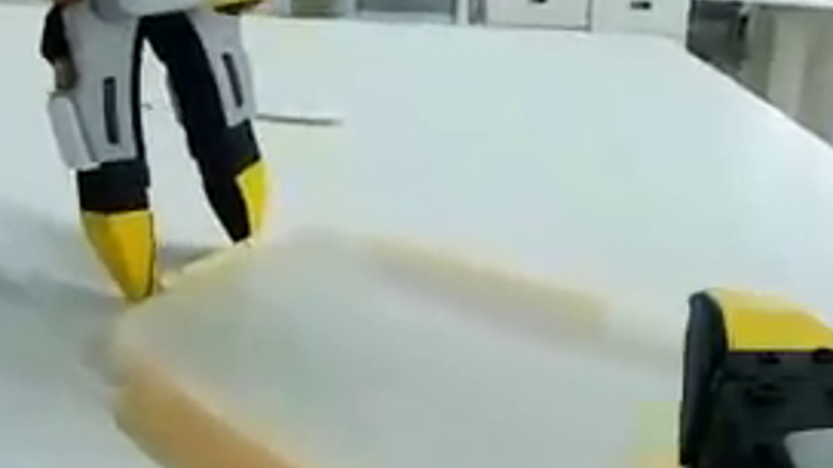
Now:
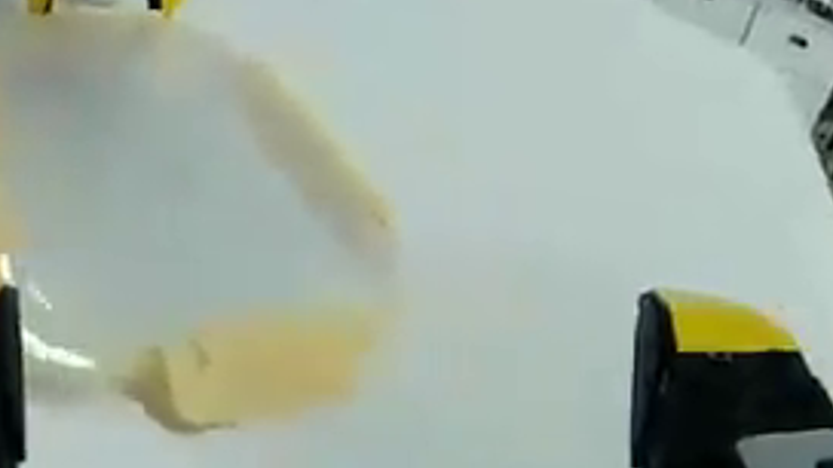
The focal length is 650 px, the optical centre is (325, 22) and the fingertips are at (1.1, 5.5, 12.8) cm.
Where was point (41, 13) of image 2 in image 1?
[147, 294]
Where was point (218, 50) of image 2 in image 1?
[333, 241]
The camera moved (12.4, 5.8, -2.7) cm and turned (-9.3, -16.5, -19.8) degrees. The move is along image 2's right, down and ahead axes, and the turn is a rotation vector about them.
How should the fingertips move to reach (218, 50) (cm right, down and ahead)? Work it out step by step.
Match in image 1: (333, 241)
Lens distortion: small
Corrected for the turn = (333, 241) rotated by (9.3, 16.5, 19.8) degrees = (461, 157)
Parallax in x = 461 - 218 = 243 px
Pixels from centre = 461 - 325 = 136 px
Depth = (focal length · move right - pixels from centre · move ahead) / parallax = (650 · 12.4 - 136 · (-2.7)) / 243 = (8060 - (-367.2)) / 243 = 8427.2 / 243 = 34.7 cm
Right of the camera = (x - centre x) · depth / focal length = (218 - 325) · 34.7 / 650 = -5.7 cm
Down from the camera = (y - centre y) · depth / focal length = (50 - 22) · 34.7 / 650 = 1.5 cm
Offset = (right, down, depth) - fingertips = (-5.7, 1.5, 34.7) - (1.1, 5.5, 12.8) = (-6.8, -4.0, 21.9) cm
Between the fingers? no
